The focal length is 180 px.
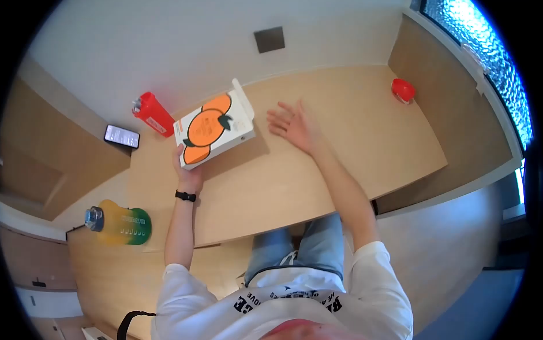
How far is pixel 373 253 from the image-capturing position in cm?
26.6

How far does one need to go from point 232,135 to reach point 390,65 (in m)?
0.748

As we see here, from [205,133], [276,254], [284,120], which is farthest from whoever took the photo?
[276,254]

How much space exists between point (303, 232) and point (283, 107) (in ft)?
1.581

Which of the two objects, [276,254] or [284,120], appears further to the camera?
[276,254]

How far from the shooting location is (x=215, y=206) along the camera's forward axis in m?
0.463

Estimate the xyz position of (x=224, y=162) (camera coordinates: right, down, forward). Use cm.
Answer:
(-13.4, -2.3, 49.6)

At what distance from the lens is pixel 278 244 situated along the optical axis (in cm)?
61.4

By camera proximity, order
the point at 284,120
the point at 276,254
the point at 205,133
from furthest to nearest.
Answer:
the point at 276,254 > the point at 284,120 > the point at 205,133

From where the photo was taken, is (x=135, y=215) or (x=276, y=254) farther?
(x=276, y=254)

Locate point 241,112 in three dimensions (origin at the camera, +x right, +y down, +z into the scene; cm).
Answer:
(-6.9, -13.6, 40.3)

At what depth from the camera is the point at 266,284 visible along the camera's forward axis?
0.487 meters

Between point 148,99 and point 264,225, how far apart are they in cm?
50.4

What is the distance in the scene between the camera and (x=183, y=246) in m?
0.395

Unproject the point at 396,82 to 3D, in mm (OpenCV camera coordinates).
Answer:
(470, -336, 487)

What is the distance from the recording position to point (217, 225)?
1.453ft

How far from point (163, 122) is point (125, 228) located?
36.1cm

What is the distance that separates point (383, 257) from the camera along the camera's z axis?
25.8 centimetres

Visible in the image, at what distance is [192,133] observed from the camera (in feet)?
1.345

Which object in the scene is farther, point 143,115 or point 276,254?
point 276,254

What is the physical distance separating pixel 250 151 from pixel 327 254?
1.363ft

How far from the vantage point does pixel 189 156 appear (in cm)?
39.4

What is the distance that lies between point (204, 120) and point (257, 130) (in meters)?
0.165
